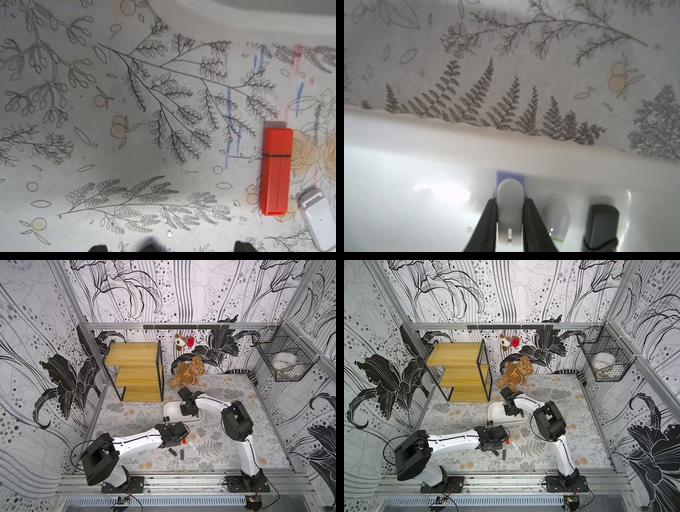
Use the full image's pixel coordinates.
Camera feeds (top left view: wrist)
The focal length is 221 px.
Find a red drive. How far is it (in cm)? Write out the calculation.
Pixel: (276, 167)
Edge pixels: (272, 215), (278, 122)
Size in the image = √((278 − 272)² + (215 − 122)²) = 93 px
True size ≈ 6.0 cm
Distance from the camera = focal length × true size / size in the image = 221 × 6.0 / 93 = 14.3 cm
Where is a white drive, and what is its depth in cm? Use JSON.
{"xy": [324, 229], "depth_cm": 15.5}
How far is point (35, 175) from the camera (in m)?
0.134
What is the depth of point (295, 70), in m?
0.147
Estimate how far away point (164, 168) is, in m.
0.143
